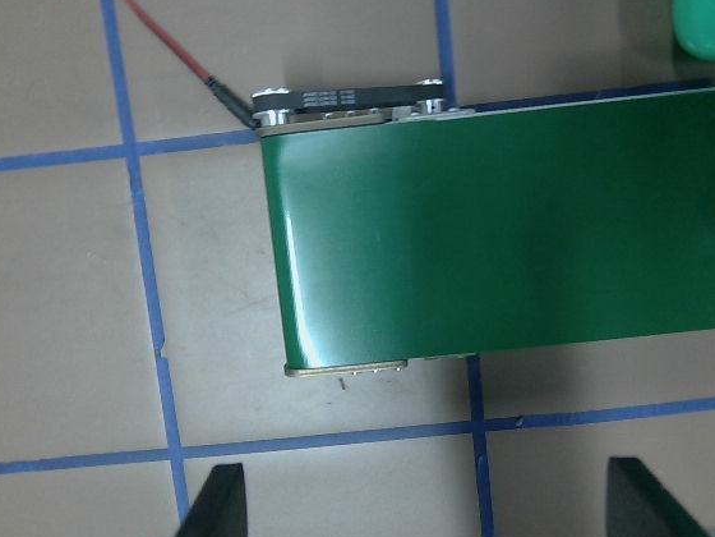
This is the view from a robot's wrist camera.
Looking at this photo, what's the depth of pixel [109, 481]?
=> approx. 48.4cm
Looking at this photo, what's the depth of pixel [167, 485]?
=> approx. 48.2cm
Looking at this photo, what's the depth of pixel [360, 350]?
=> approx. 37.9cm
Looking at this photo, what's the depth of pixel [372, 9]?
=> approx. 42.0cm
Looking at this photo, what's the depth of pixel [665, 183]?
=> approx. 35.9cm
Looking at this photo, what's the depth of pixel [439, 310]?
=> approx. 37.4cm
